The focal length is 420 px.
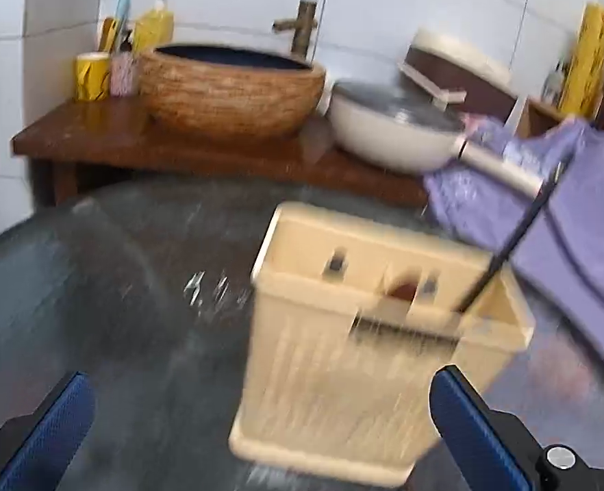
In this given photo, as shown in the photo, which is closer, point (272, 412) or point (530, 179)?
point (272, 412)

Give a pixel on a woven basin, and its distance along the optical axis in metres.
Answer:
(233, 89), 0.666 metres

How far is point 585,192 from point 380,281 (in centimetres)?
84.1

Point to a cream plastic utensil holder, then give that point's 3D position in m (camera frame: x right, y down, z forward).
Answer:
(374, 339), at (0.034, 0.043, 0.191)

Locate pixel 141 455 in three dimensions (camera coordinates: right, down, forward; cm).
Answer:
(-10.7, 14.4, 24.5)

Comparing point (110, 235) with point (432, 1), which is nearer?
point (110, 235)

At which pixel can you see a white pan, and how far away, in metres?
(391, 127), 0.713 metres

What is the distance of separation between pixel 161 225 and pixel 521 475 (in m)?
0.48

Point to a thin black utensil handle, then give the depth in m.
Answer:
(514, 243), 0.229 m

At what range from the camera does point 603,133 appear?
841 millimetres

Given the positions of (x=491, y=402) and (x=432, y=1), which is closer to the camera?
(x=491, y=402)

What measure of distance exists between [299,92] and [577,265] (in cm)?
61.8

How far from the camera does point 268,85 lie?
2.233 feet

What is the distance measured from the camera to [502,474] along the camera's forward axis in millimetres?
68

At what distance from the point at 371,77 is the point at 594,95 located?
67.4 centimetres

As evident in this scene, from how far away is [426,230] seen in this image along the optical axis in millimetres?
632

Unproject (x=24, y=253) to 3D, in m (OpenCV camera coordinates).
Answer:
(-0.298, 0.008, 0.381)

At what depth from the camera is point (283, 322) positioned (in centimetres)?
19.3

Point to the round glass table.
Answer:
(59,325)

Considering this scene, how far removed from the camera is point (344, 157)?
82.0 centimetres

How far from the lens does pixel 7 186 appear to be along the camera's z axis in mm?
731

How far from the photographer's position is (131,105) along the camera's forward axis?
86.7 centimetres
